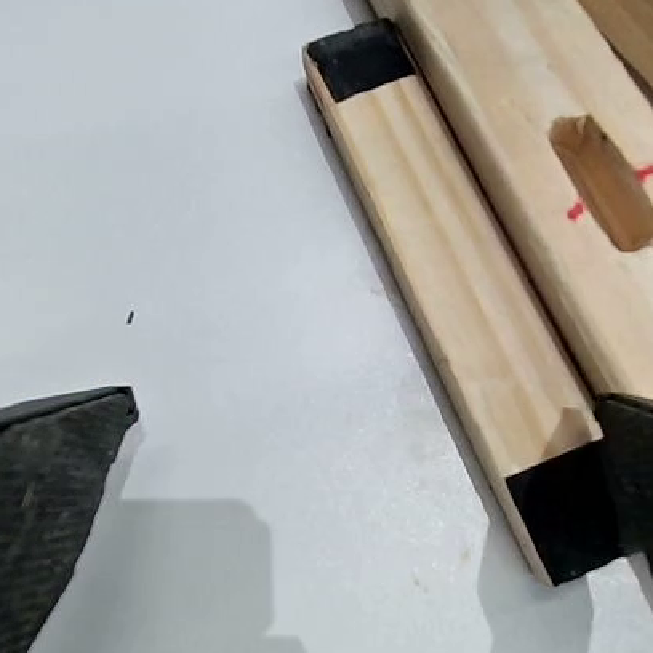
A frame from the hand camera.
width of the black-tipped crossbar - 27 mm
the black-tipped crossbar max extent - 142 mm
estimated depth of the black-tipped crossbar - 108 mm
